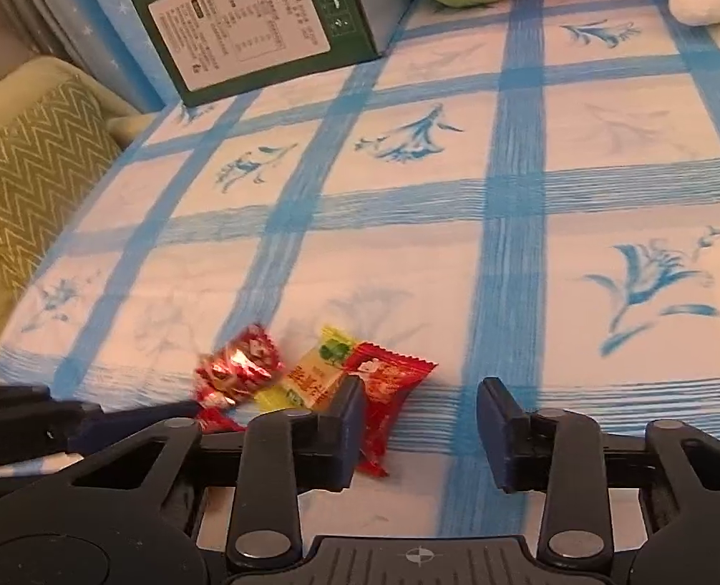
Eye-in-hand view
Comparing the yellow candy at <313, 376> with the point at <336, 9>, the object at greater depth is the point at <336, 9>.
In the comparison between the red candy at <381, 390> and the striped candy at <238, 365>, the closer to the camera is the red candy.
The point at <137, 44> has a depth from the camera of 1.101 m.
